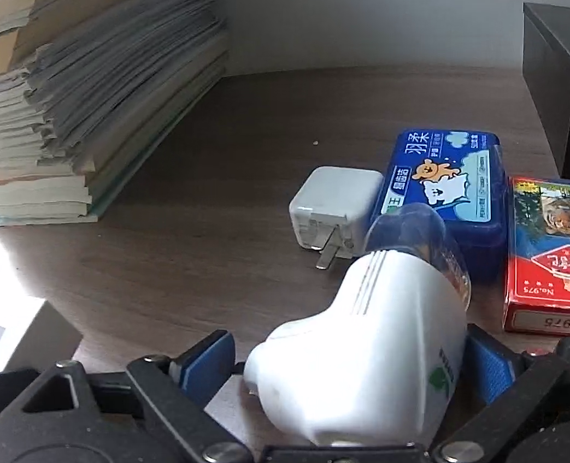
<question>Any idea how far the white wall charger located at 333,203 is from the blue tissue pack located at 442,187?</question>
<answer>about 5.2 cm</answer>
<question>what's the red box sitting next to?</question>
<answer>The red box is next to a blue pack with cartoon animals on it.</answer>
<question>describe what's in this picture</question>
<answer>A gripper is around a white bottle on a dark wood-look surface, with a white plug-in charger, a blue cartoon pack, a red box and a stack of papers nearby.</answer>
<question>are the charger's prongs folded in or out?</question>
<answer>folded out</answer>
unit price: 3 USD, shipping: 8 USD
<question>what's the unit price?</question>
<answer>3 USD</answer>
